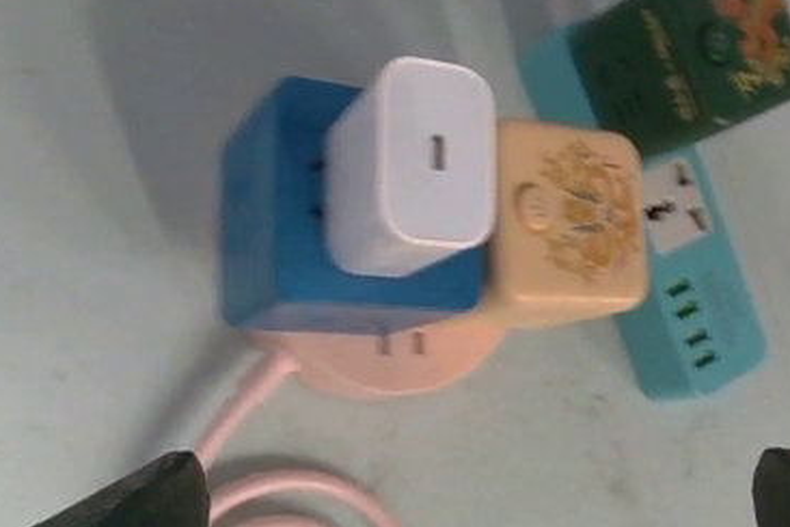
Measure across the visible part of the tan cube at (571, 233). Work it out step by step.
True size: about 5.7 cm
Edges: (567, 316), (577, 130)
Size in the image = sqrt((577 - 567)^2 + (316 - 130)^2) = 186 px
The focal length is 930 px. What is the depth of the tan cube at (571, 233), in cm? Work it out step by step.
Distance = focal length * true size / size in the image = 930 * 5.7 / 186 = 28.5 cm
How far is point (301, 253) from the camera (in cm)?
23.3
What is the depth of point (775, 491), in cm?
13.6
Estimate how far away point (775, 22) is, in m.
0.328
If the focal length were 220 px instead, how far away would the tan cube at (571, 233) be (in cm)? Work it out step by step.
Distance = focal length * true size / size in the image = 220 * 5.7 / 186 = 6.7 cm
